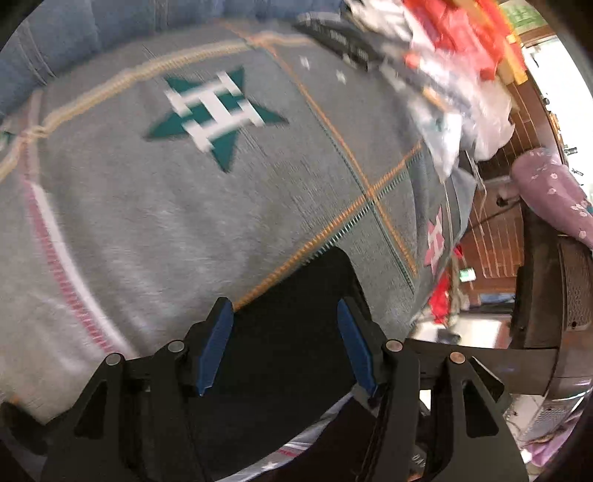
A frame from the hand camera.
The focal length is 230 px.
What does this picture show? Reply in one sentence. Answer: A gripper with blue-padded fingers is at a piece of black fabric on a grey denim-look surface with star patches, with plastic bags and brown furniture in the background.
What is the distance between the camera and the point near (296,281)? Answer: 0.161 m
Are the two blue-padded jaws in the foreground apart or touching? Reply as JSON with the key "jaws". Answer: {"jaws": "apart"}
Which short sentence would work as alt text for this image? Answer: A two-fingered gripper reaches over black cloth on grey denim-style fabric.
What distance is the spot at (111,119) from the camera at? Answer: 0.112 m
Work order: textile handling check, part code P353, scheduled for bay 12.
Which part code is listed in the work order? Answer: P353
